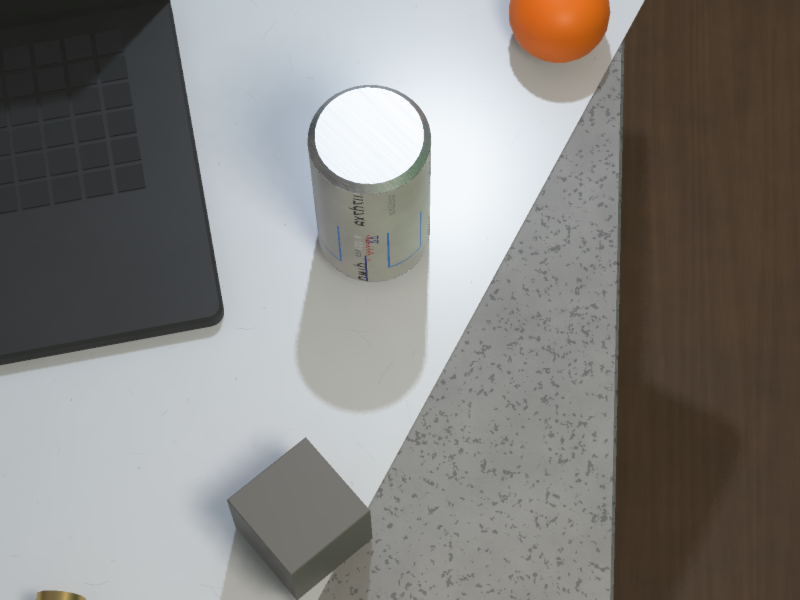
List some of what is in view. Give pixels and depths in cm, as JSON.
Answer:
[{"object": "block", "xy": [301, 518], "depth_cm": 95.7}]

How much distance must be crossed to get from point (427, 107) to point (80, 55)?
21.5cm

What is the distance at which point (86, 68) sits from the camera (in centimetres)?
111.3

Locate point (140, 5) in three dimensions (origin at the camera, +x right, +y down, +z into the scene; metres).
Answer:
(-0.161, -0.182, 1.131)

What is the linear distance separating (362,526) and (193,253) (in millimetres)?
201

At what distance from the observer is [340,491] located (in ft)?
3.158

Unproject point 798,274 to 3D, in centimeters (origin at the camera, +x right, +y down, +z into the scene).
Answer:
(38.4, -2.5, 176.0)

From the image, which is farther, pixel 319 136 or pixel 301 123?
pixel 301 123

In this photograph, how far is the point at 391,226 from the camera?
1.001 metres

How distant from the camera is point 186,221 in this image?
1072 mm

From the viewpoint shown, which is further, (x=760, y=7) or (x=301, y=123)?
(x=760, y=7)

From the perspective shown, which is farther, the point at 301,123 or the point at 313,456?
the point at 301,123

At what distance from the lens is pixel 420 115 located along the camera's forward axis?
97.5 cm

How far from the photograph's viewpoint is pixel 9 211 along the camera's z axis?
3.527 ft

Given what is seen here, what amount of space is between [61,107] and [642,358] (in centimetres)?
77.9

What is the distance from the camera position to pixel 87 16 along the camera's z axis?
112.9cm

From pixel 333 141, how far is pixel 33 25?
26.2 centimetres

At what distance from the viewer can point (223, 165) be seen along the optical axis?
110.0 cm
